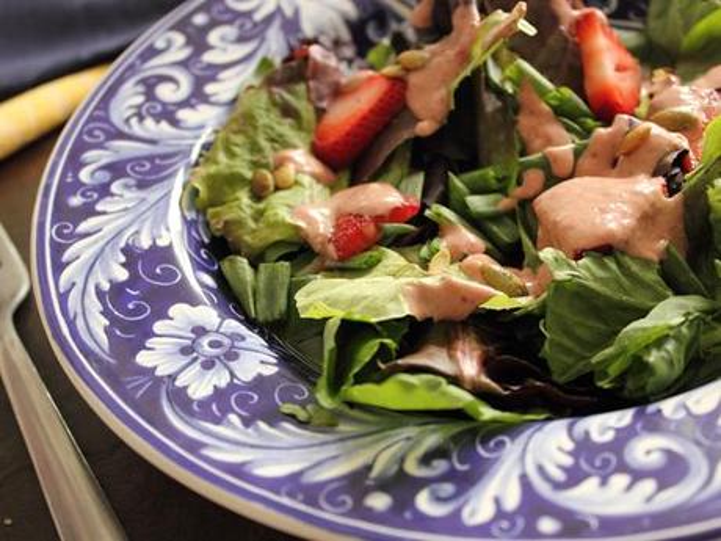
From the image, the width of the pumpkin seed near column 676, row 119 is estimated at 0.7 centimeters.
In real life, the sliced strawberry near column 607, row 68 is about 3.3 centimeters long.
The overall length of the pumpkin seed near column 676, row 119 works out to 1.4 centimeters.
